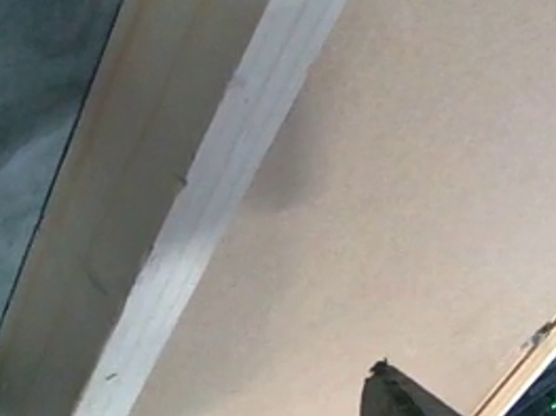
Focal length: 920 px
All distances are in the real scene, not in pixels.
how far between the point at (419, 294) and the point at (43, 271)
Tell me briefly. roughly 5.8 in
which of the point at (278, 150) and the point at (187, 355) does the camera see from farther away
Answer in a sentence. That's the point at (187, 355).
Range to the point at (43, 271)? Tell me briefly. 5.2 in from the camera.
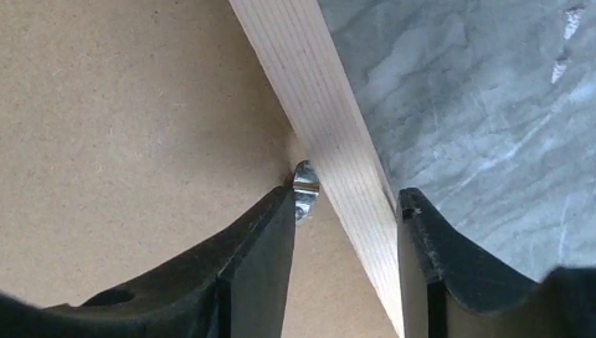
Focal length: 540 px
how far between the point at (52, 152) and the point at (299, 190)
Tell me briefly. roughly 2.6 in
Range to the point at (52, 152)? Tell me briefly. 6.0 in from the camera.
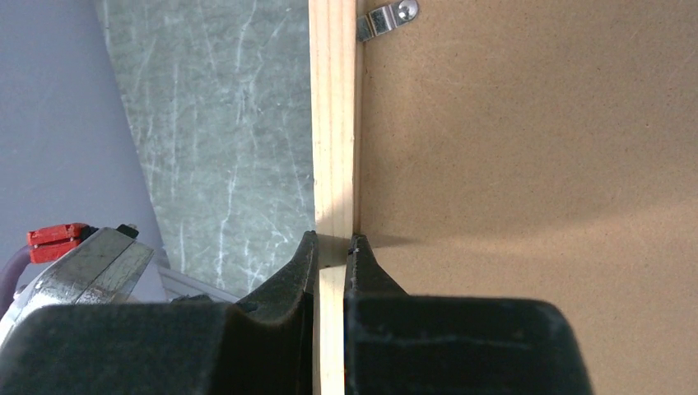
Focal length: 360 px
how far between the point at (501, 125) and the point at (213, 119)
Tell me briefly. roughly 13.6 in
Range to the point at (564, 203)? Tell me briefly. 5.8 in from the camera.
